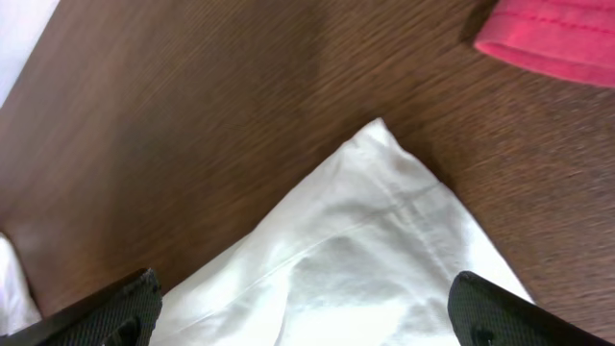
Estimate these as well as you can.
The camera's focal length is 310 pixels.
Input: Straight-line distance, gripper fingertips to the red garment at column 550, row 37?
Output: approximately 10.7 cm
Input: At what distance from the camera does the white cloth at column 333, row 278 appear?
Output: approximately 14.7 cm
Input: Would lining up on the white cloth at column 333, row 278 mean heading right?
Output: yes
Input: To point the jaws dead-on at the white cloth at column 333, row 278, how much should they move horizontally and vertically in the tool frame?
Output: right by 1.4 cm / down by 3.6 cm
